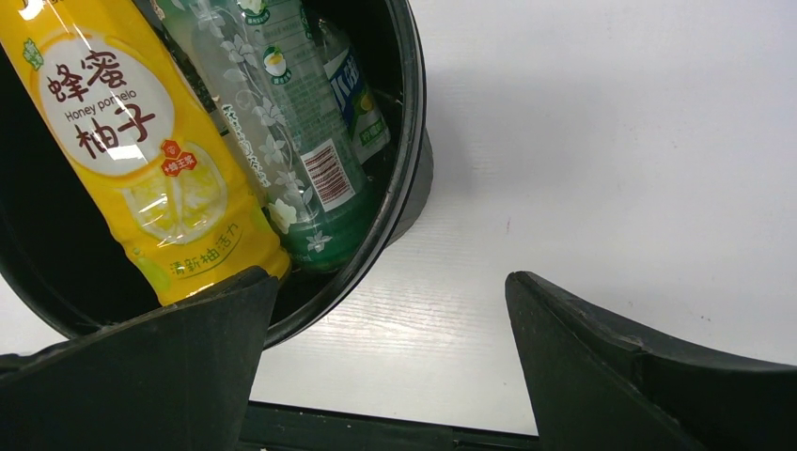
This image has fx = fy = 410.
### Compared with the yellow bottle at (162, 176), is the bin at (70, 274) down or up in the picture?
down

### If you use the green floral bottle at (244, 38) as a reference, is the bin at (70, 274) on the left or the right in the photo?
left

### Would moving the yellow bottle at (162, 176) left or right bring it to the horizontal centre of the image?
right

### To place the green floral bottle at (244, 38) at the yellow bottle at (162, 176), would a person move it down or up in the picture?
down

